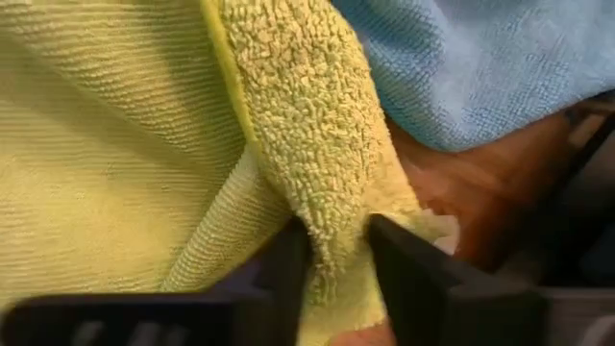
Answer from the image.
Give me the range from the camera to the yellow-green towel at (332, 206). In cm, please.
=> Depth: 8.9 centimeters.
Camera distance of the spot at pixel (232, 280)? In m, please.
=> It's 0.063 meters away.
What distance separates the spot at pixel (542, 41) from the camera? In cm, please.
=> Roughly 11.7 centimeters.
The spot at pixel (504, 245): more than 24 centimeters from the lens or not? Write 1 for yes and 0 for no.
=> 0
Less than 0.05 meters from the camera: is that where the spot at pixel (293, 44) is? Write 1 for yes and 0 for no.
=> 0
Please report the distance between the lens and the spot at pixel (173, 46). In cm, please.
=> Roughly 8.4 centimeters from the viewpoint.
